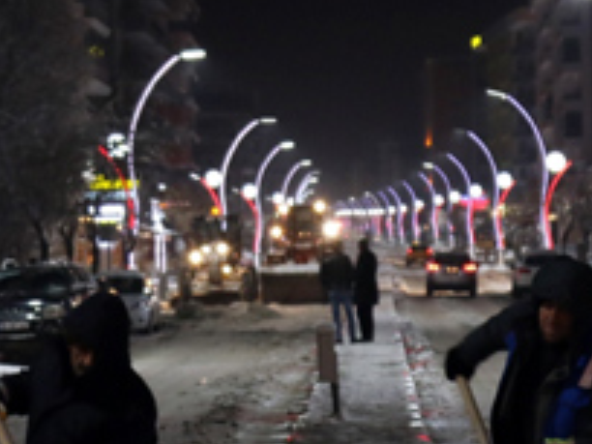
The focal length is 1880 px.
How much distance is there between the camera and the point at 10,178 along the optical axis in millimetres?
51877

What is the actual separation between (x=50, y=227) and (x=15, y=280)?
21.4 metres

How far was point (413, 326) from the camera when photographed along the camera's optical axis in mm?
40344

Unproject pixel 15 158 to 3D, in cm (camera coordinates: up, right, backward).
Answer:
(179, -780, -5199)

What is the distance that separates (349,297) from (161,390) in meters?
8.64

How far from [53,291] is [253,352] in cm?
369

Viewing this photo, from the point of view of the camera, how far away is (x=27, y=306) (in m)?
30.9

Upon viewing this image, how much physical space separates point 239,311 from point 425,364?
79.0 feet

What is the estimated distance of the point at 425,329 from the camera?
1579 inches

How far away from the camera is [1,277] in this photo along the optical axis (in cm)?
3290

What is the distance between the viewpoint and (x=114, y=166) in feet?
222

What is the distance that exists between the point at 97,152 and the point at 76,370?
168ft

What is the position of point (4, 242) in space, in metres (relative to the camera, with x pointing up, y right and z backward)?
(-0.58, -8.32, -53.22)

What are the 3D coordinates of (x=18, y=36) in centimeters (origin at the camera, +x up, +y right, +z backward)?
(544, -808, -5445)

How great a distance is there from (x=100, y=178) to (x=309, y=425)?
143ft

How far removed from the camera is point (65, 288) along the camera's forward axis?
106 ft

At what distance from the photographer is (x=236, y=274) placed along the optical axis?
2625 inches

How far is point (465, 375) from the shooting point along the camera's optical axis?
258 inches
